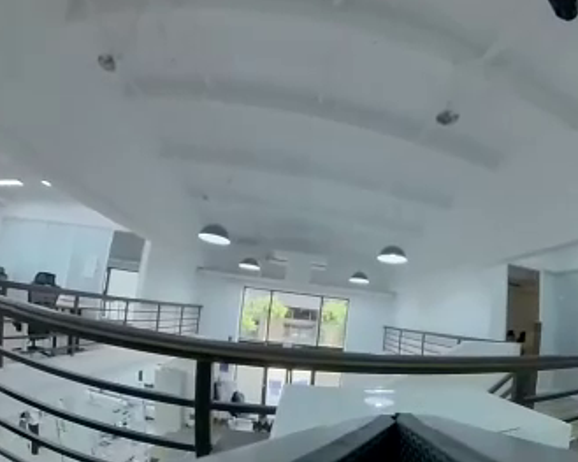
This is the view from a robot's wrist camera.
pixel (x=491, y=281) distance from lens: 3.6 metres
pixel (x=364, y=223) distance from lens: 6.1 metres
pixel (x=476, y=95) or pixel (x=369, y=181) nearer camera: Pixel (x=476, y=95)
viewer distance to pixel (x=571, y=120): 1.9 metres
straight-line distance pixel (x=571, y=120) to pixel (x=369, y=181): 3.5 metres
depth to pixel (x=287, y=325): 7.1 metres
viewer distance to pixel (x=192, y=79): 3.6 metres
